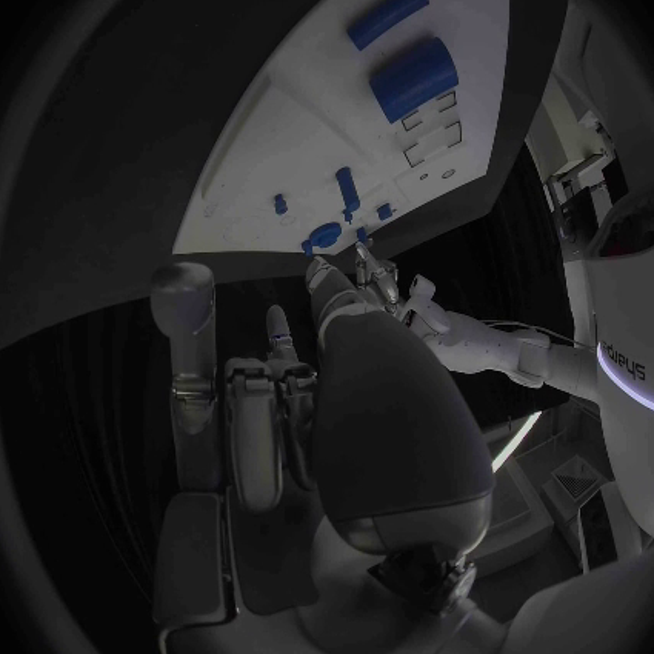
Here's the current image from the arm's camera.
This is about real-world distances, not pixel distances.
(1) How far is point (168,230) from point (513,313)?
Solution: 1604 millimetres.
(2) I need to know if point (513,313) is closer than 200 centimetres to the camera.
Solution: Yep.
